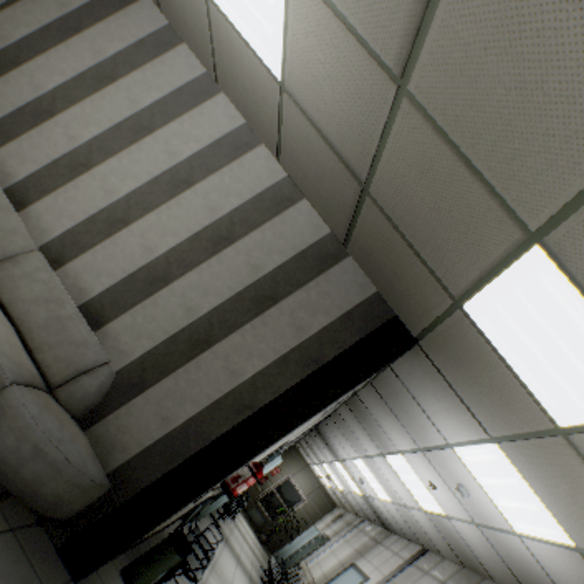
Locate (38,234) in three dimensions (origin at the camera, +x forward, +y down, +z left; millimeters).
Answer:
(4622, -494, 2243)

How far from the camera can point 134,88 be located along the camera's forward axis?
5.15 m

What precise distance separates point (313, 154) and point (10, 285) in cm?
265

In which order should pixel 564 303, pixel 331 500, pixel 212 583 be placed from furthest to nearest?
pixel 331 500
pixel 212 583
pixel 564 303

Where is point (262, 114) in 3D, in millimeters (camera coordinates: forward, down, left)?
(4635, -1463, 268)

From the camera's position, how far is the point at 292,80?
12.6 feet

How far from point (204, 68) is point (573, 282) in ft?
13.2

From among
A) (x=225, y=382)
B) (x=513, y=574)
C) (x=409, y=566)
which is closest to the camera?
(x=225, y=382)

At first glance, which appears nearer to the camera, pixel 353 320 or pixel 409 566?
pixel 353 320

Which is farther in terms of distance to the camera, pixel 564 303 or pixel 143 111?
pixel 143 111

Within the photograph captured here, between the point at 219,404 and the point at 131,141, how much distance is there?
8.43ft

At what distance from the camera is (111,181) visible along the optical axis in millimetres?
4826

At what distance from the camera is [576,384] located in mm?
2916

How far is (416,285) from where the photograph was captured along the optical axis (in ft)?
12.8

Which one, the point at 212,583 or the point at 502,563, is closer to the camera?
the point at 502,563

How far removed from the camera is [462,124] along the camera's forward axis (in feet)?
8.55

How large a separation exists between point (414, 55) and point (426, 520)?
23.8 ft

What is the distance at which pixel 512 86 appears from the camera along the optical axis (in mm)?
2247

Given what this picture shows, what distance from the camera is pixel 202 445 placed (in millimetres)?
4100

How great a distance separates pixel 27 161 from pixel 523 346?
14.4ft

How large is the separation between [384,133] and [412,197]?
0.41 meters

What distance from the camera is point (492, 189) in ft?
8.82

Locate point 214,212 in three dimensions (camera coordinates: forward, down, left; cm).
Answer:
(478, -68, 71)
